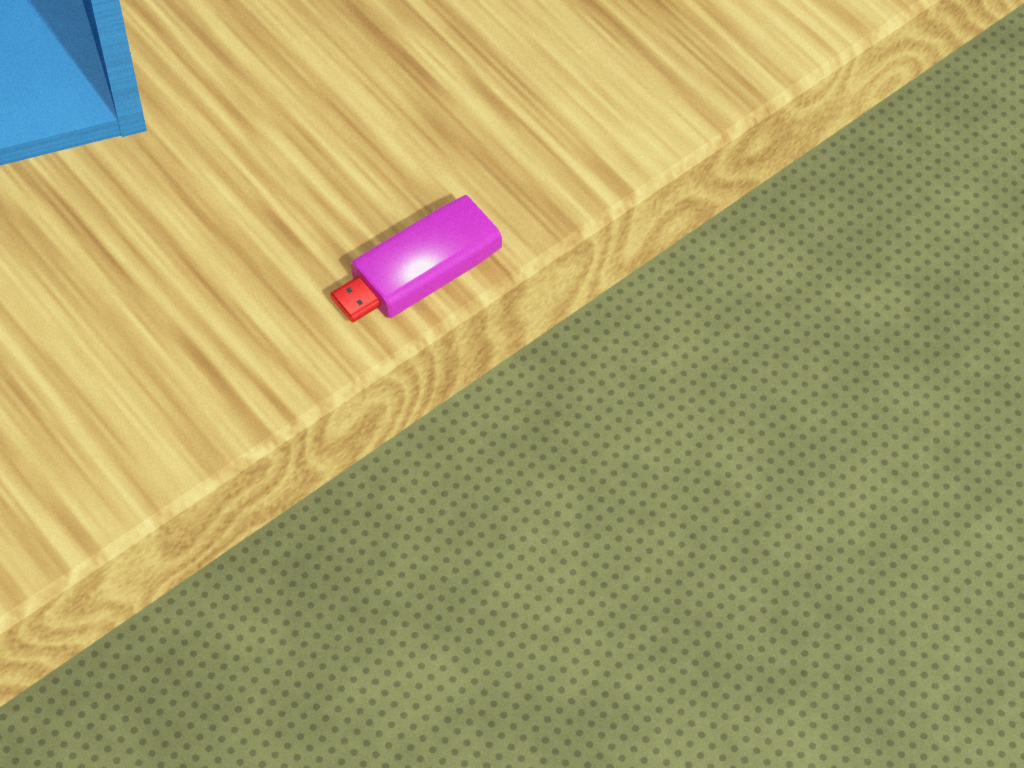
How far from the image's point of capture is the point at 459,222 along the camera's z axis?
17.92 inches

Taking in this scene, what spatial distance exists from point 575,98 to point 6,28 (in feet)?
0.405

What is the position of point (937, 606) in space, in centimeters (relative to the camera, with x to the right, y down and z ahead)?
(24.8, 13.0, 130.6)

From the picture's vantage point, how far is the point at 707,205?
1.619ft

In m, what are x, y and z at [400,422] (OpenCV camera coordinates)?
(-0.023, 0.008, 0.467)

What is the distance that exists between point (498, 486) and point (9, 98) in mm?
885

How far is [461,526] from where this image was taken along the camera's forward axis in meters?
1.330

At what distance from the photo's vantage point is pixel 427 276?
0.449 m

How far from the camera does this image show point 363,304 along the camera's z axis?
0.447m

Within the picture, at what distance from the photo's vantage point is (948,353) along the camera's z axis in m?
1.396

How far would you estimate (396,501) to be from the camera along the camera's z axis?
1.338 metres

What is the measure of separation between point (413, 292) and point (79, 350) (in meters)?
0.068

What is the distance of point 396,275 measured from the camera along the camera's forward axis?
0.448m

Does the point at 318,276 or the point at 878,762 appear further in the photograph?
the point at 878,762

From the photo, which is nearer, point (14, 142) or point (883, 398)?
point (14, 142)

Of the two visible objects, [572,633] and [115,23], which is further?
[572,633]

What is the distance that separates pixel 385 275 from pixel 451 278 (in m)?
0.014
